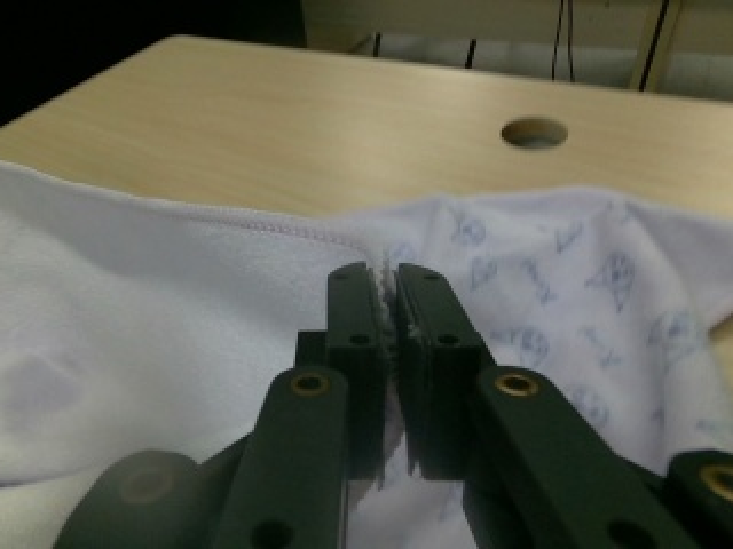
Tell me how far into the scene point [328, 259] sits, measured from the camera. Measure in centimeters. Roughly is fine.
Around 15 centimeters

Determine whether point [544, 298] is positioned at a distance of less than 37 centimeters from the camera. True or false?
True

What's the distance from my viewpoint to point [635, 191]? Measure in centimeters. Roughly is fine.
Around 33 centimeters

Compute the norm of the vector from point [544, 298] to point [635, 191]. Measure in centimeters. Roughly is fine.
Around 13 centimeters

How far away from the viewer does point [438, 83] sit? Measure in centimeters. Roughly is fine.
Around 47 centimeters

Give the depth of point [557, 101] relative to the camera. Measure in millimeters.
Around 422 millimeters

